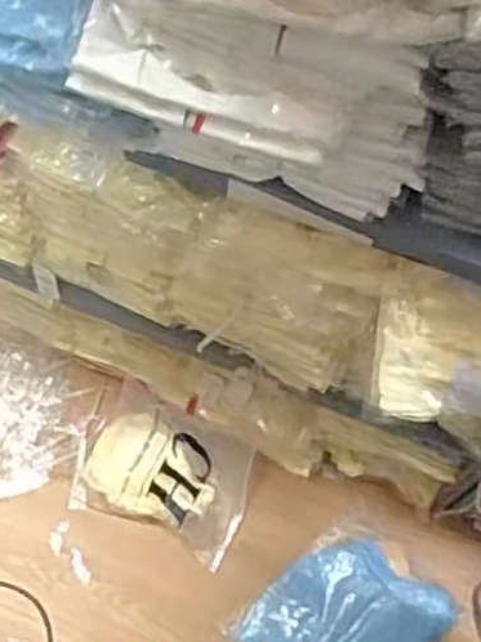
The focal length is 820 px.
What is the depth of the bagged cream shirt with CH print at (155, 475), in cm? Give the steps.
Edges: (86, 430), (244, 515)
Actual size: about 31.0 cm
Apparent size = sqrt((244 - 86)^2 + (515 - 430)^2) = 179 px
Distance from the camera = focal length * actual size / apparent size = 820 * 31.0 / 179 = 142.0 cm
